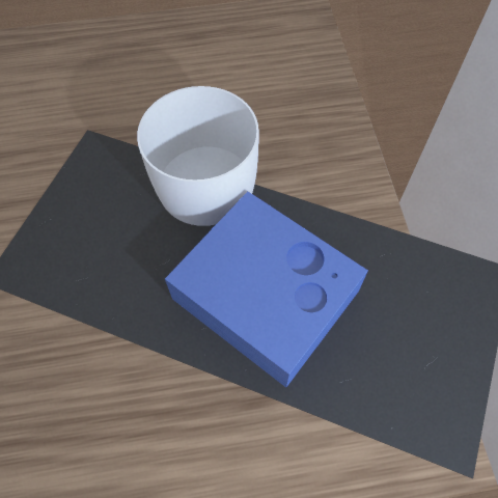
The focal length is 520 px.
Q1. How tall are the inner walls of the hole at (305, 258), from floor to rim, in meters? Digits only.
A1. 0.011

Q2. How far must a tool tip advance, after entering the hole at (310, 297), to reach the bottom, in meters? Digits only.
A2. 0.006

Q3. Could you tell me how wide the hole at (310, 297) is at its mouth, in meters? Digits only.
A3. 0.034

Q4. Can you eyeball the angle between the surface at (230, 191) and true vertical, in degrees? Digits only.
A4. 2

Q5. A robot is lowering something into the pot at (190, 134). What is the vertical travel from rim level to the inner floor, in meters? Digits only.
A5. 0.103

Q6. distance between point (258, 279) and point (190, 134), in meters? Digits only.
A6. 0.240

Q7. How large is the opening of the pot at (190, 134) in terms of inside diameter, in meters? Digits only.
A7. 0.132

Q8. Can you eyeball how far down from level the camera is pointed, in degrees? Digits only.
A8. 63

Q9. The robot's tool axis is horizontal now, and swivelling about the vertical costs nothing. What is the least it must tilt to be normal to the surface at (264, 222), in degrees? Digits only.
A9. 90

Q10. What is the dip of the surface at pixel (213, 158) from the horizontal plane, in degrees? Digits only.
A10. 0

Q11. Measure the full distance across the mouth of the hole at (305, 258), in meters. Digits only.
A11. 0.041

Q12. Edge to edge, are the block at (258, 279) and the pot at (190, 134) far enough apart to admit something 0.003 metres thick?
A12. yep

